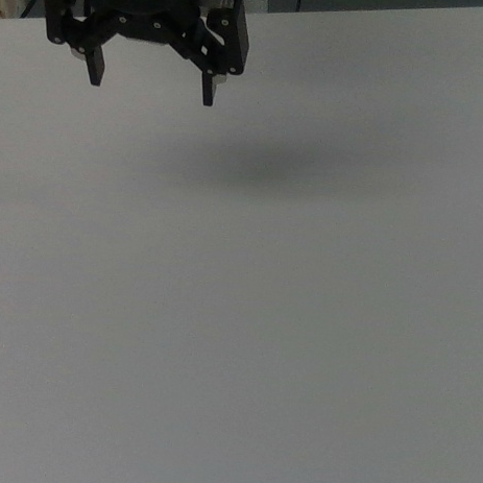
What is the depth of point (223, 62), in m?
0.70
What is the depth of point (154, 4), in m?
0.64
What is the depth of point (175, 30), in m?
0.68
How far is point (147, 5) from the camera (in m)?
0.64
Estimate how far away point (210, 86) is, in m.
0.74
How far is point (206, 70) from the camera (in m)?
0.72
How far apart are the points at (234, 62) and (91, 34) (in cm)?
10.9
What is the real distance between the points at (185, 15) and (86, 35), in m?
0.09
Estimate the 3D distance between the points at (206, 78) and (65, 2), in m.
0.12
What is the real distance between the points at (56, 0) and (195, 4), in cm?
10.2
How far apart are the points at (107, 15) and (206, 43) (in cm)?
7.8
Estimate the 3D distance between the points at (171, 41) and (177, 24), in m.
0.01
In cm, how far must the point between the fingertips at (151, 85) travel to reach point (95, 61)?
4.9
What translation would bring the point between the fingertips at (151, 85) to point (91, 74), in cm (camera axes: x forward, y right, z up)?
-1.6, -4.6, 0.4
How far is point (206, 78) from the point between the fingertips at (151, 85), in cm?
5.9
